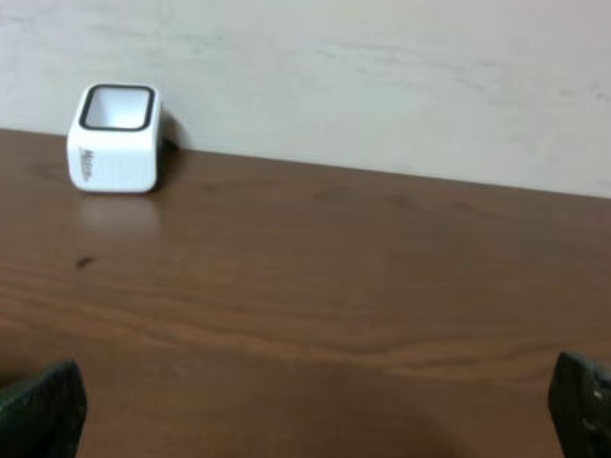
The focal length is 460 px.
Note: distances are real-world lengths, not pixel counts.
distance between the spot at [230, 128] and the spot at [435, 383] ... 15.7 in
lens-to-spot at [547, 2] distance ... 18.8 in
measured depth of the spot at [94, 80] ... 22.2 in
range to the spot at [435, 383] ... 12.3 in
camera-to-spot at [160, 357] distance ... 12.2 in
